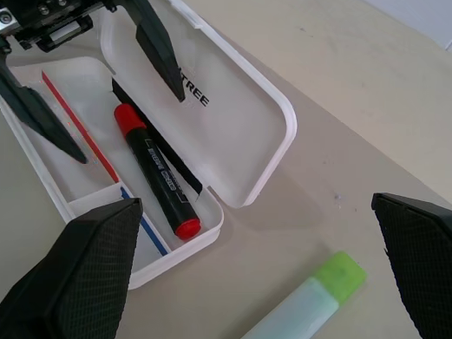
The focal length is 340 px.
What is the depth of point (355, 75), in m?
0.412
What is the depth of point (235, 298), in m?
0.201
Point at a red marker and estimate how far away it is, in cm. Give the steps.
Location: (157, 169)
Opposite edges: (145, 177), (167, 165)
Apparent size = √((167 − 145)² + (177 − 165)²) = 25 px
Actual size ≈ 1.6 cm
Depth = focal length × actual size / apparent size = 340 × 1.6 / 25 = 21.8 cm
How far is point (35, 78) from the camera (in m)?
0.268
